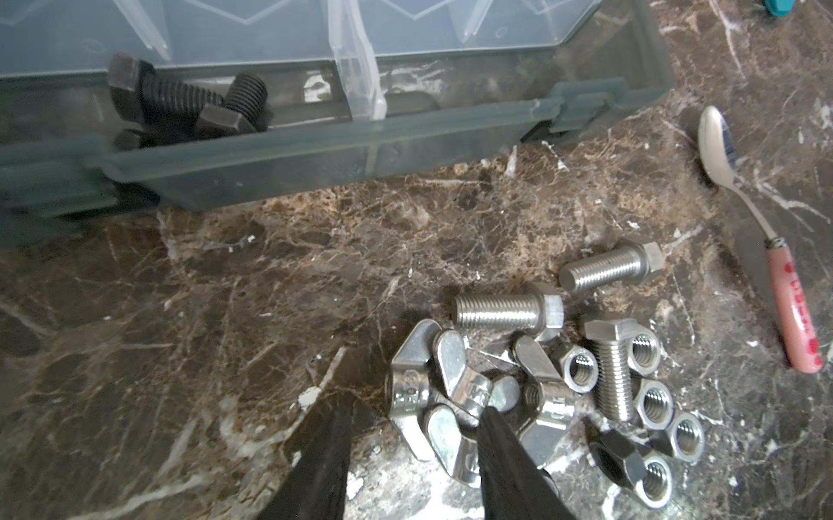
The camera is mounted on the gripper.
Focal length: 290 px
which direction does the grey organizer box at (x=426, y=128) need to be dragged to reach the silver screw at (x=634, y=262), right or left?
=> right
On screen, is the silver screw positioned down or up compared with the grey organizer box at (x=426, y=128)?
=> down
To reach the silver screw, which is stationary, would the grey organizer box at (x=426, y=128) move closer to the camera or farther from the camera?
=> farther
